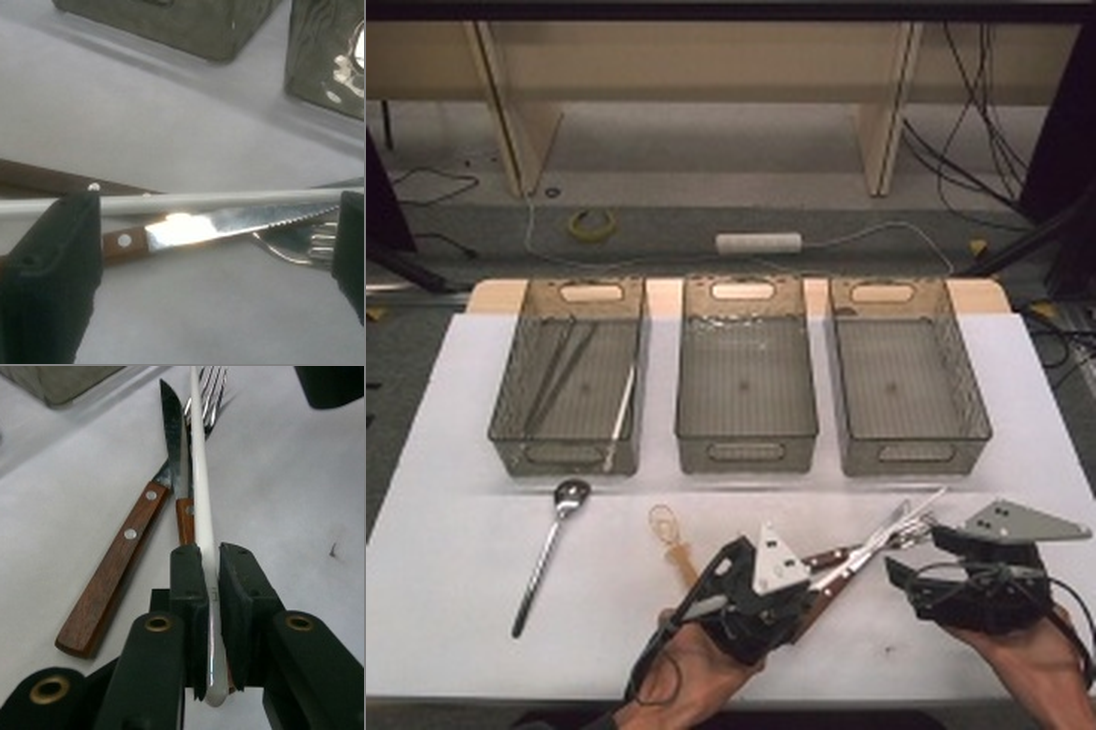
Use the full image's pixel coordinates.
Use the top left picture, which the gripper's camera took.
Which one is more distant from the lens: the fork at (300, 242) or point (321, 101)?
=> It's point (321, 101).
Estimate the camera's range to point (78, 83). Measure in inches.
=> Roughly 10.2in.
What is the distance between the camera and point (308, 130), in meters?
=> It's about 0.219m away.
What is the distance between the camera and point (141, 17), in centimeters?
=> Roughly 26.1cm.
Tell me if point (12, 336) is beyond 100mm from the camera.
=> No.
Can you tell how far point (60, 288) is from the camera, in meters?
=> The depth is 0.071m.
